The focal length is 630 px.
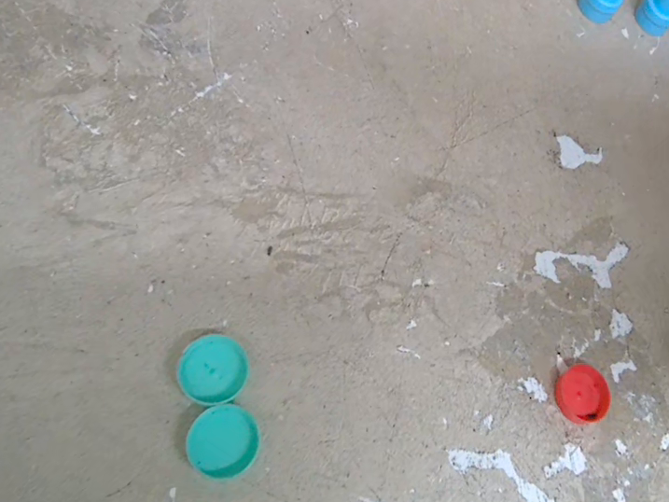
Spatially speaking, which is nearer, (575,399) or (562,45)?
(575,399)

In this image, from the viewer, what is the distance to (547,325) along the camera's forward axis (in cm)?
29.9

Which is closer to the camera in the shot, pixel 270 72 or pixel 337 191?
pixel 337 191

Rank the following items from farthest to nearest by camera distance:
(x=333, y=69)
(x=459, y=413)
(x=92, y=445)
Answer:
(x=333, y=69), (x=459, y=413), (x=92, y=445)

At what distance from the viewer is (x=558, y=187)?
333mm

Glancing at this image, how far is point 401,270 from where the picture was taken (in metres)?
0.297

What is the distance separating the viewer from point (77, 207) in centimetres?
28.6

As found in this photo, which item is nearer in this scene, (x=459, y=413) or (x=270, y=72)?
(x=459, y=413)

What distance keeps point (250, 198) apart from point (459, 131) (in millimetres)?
117

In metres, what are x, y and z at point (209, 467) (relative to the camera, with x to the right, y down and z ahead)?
(-0.044, 0.077, 0.250)

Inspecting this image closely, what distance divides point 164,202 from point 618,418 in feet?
0.753

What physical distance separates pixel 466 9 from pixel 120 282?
0.240m

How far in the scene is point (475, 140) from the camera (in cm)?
33.5

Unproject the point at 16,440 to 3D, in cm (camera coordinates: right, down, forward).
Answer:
(-10.8, 6.3, 24.9)

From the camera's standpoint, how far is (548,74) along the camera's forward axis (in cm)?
36.4

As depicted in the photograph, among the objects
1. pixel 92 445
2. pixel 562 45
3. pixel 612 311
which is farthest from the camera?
pixel 562 45

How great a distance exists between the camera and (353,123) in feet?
1.066

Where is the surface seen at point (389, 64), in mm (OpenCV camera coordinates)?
(33, -95, 344)

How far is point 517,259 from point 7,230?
8.66 inches

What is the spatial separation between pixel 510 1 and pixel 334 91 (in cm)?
13.9

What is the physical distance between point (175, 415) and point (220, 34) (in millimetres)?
175

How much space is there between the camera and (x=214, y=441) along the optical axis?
0.829 ft

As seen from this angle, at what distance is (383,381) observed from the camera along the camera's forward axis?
27.5cm
